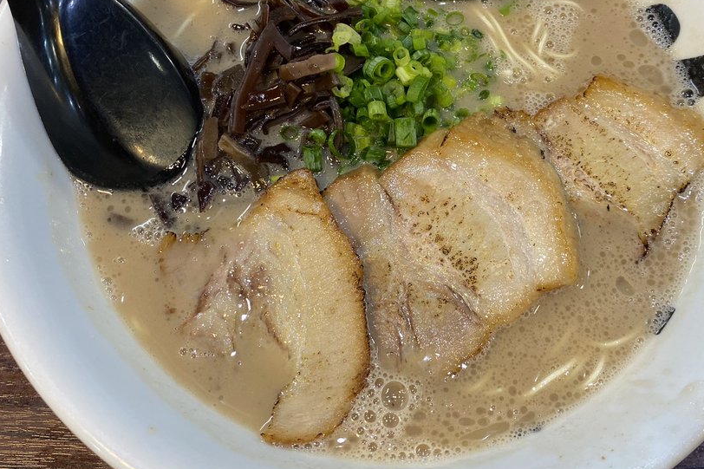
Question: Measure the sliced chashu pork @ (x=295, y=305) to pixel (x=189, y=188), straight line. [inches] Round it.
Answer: ~2 inches

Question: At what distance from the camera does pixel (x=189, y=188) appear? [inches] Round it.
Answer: It's 8 inches away.

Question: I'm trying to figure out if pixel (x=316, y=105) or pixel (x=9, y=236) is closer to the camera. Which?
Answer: It looks like pixel (x=9, y=236) is nearer.

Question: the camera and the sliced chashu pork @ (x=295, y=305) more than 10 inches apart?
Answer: nope

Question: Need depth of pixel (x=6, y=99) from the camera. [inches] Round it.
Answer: 7 inches.

